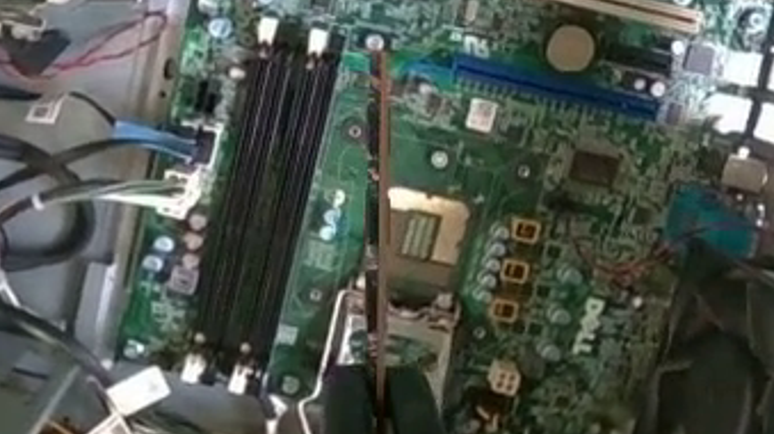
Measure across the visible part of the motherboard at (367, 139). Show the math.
Actual span ≈ 22.3 cm
Opposite edges: (177, 93), (674, 214)
Span in the image = √((674 − 177)² + (214 − 93)²) = 512 px
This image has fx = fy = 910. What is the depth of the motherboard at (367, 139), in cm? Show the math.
Depth = focal length × actual span ÷ span in the image = 910 × 22.3 ÷ 512 = 39.6 cm
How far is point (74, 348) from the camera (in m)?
0.372
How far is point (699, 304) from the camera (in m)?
0.328
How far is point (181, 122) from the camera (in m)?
0.387
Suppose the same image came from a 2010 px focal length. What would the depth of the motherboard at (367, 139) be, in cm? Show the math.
Depth = focal length × actual span ÷ span in the image = 2010 × 22.3 ÷ 512 = 87.5 cm
